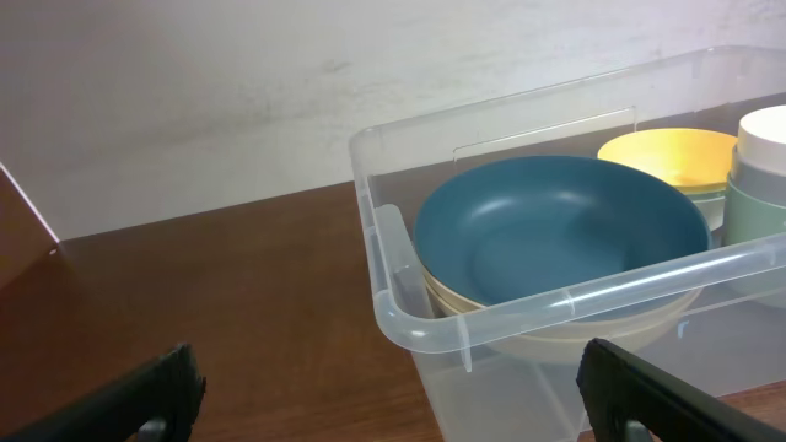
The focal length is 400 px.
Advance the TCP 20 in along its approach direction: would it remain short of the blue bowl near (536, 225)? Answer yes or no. no
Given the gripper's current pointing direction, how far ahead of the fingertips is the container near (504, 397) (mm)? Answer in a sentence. Measured along the approach axis, the fingertips are short of the container near (504, 397) by 112 mm.
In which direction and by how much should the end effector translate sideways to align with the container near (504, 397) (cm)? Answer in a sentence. The TCP must translate sideways to align with the container near (504, 397), by 7.2 cm to the right.
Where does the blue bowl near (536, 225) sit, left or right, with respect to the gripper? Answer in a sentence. Relative to the gripper, the blue bowl near (536, 225) is on the right.
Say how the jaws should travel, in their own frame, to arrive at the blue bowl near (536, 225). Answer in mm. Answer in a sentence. The hand-frame displacement from the fingertips to the blue bowl near (536, 225) is 132 mm to the right, 94 mm down and 262 mm forward.
